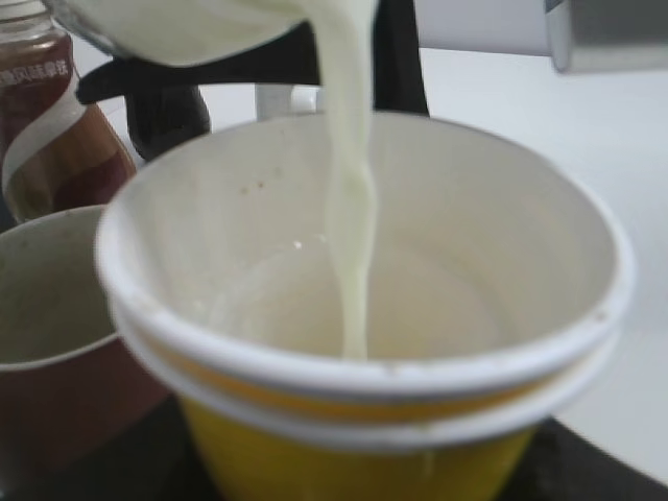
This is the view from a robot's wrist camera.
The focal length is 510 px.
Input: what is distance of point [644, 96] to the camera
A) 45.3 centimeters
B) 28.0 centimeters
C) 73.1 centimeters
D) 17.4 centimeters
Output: A
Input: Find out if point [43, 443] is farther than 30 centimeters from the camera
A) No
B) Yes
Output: A
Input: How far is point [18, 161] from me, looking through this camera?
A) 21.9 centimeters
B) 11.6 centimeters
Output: A
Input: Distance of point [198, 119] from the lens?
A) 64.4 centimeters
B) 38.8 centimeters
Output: B
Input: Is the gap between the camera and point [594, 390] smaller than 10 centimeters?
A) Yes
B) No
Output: B
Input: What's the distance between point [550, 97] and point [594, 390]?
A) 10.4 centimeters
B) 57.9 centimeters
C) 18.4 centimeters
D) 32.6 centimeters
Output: D
